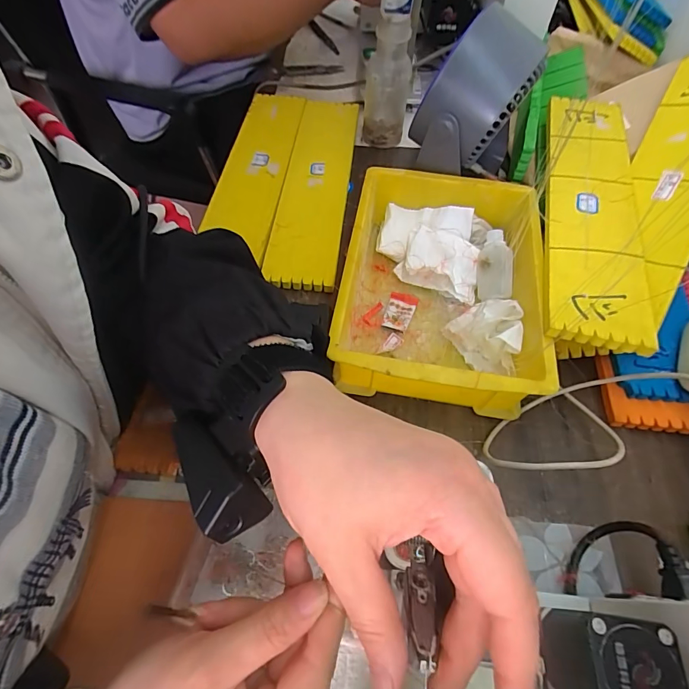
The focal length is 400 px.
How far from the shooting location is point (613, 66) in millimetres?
610

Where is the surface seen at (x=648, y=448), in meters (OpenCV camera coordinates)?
(0.269, 0.092, 0.352)

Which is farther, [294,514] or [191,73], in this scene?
[191,73]

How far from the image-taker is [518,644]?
131 millimetres

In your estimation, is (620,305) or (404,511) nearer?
(404,511)

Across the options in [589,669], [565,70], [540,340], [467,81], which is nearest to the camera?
[589,669]

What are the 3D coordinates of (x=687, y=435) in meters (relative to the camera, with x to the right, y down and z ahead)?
(0.305, 0.081, 0.354)

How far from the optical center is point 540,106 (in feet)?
1.634

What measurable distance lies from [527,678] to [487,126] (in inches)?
17.51

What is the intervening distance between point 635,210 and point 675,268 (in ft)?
0.230

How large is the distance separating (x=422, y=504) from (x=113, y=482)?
29.2 centimetres

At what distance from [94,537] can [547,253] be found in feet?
1.477

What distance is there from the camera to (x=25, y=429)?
0.191 metres

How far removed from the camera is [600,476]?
33.7cm

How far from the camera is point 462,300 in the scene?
0.422m

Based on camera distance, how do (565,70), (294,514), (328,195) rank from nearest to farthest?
(294,514), (328,195), (565,70)

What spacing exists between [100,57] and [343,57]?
0.450m

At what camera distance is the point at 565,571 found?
29.8cm

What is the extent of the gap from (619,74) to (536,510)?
0.687 metres

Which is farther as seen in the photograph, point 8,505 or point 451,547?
point 8,505

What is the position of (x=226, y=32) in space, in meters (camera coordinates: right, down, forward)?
(-0.167, -0.441, 0.564)

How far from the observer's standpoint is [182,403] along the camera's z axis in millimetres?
231

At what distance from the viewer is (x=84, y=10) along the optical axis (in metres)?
0.673
